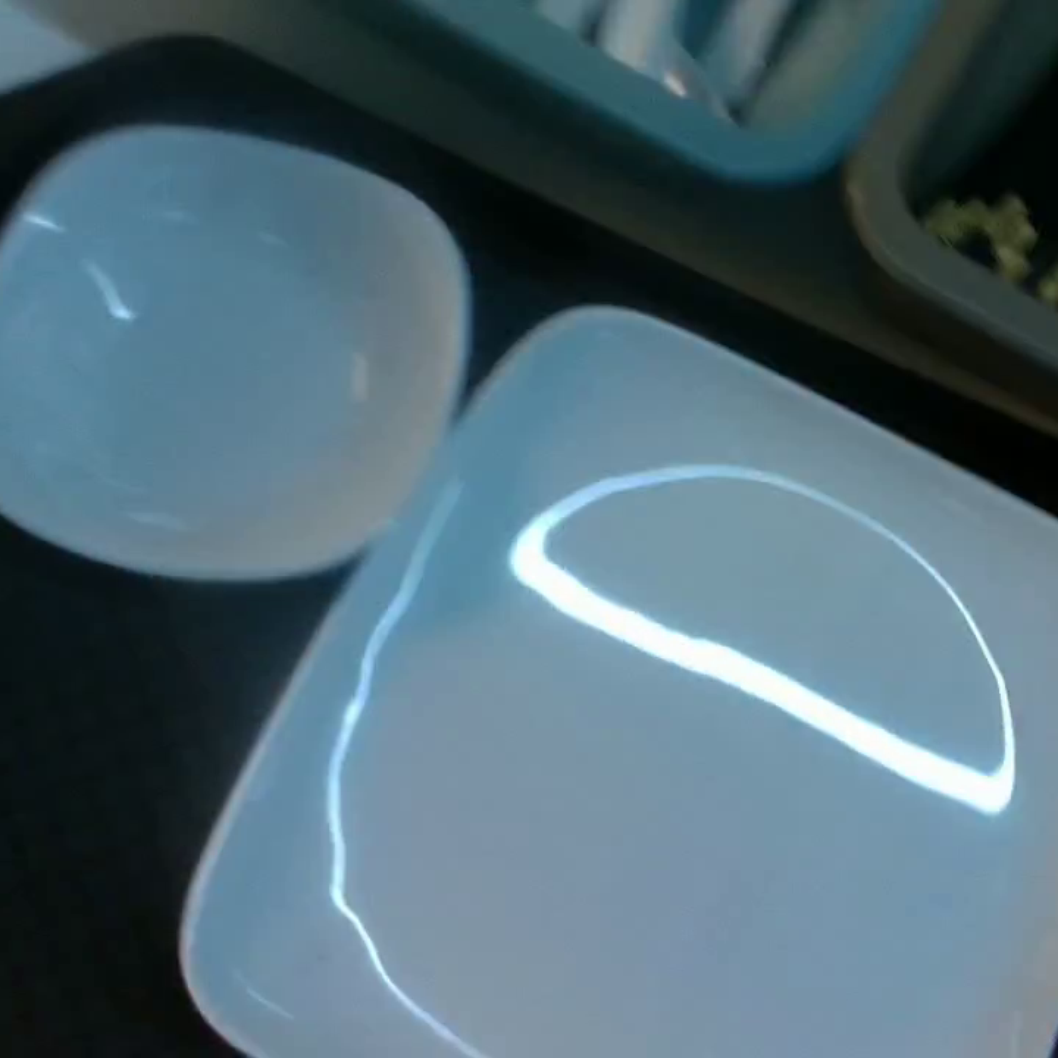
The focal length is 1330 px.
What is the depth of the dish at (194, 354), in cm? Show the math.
Actual size ~ 12.6 cm
Edges: (152, 575), (271, 139)
Size in pixels = sqrt((271 - 152)**2 + (575 - 139)**2) = 452 px
Distance = focal length * actual size / size in pixels = 1330 * 12.6 / 452 = 37.1 cm
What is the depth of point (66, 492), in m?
0.366
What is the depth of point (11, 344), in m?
0.362
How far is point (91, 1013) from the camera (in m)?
0.344
